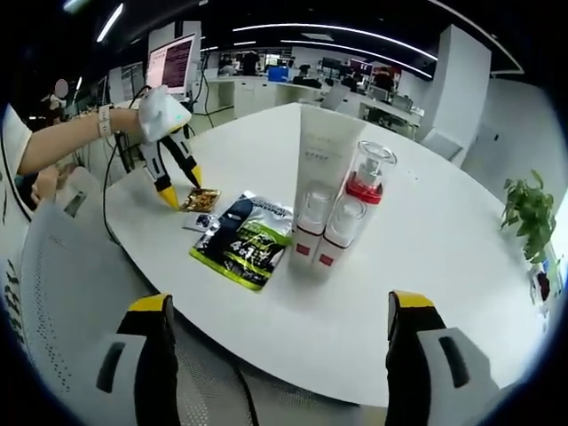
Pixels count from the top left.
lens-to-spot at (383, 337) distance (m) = 0.17
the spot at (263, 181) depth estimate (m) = 0.38
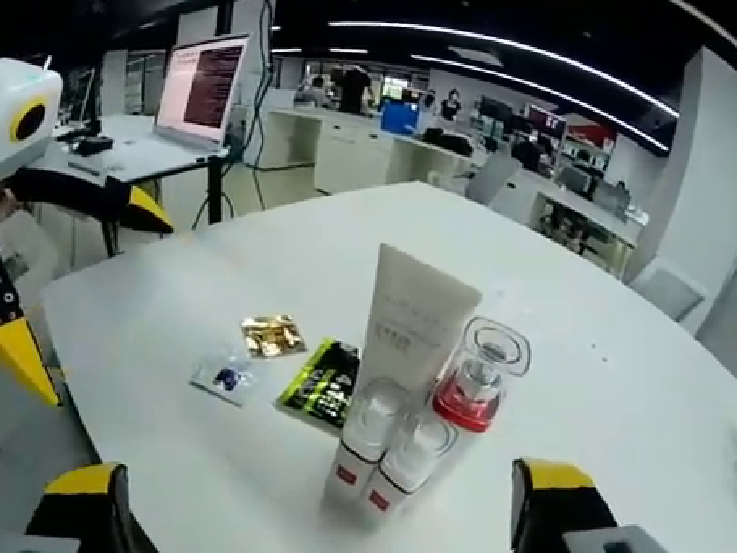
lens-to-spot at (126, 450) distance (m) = 0.21
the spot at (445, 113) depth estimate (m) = 4.83
